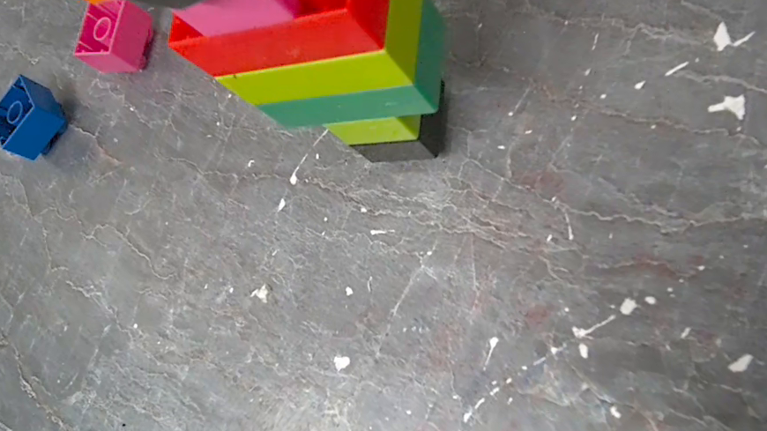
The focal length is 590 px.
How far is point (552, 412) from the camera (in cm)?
20.7
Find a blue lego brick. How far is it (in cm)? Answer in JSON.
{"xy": [26, 117], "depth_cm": 34.0}
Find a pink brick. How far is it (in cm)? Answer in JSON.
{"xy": [115, 36], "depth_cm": 32.2}
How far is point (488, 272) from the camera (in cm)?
22.7
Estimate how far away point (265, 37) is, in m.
0.161
